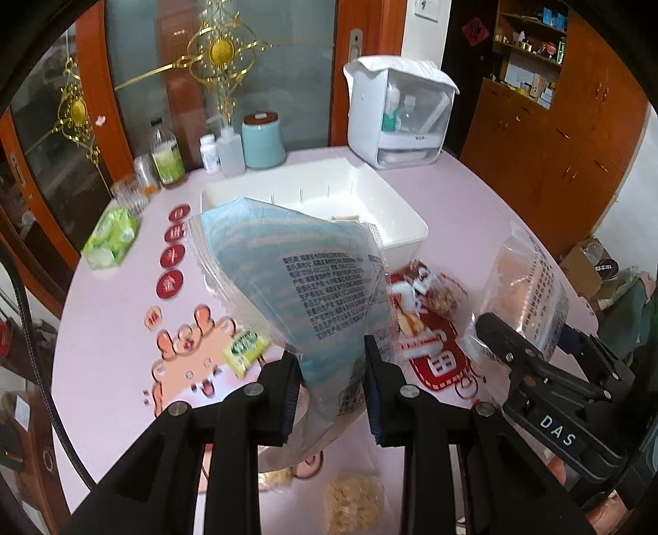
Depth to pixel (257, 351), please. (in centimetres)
From the viewpoint of this photo, pixel (257, 351) is 30.1 centimetres away.
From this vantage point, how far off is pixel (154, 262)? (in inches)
The z-distance from the camera to pixel (154, 262) is 15.7 inches.
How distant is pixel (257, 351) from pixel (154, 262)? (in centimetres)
Pixel (257, 351) lies at a distance from pixel (154, 262) of about 28.5 centimetres.
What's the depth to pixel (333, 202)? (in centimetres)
Pixel (333, 202) sits 50.7 centimetres from the camera.
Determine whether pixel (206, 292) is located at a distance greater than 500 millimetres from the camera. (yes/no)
no
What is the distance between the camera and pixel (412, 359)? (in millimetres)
Pixel (412, 359) sits 316 millimetres from the camera.
